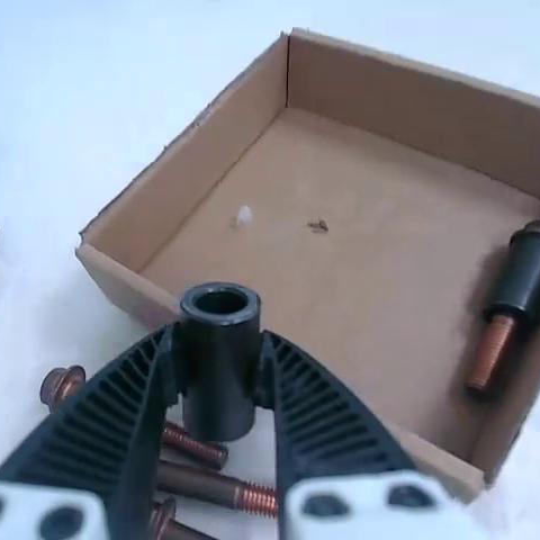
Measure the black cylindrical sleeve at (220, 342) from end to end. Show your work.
Physical size ≈ 4.0 cm
Edge pixels: (217, 282), (226, 443)
Size in the image = √((226 - 217)² + (443 - 282)²) = 161 px
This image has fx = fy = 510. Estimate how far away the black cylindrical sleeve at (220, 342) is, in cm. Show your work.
Depth = focal length · physical size / size in the image = 510 · 4.0 / 161 = 12.7 cm
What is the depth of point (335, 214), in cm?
23.7
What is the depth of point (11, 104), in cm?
33.9
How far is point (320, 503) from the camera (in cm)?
7.6
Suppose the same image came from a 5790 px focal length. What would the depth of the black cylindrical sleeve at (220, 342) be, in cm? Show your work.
Depth = focal length · physical size / size in the image = 5790 · 4.0 / 161 = 143.9 cm
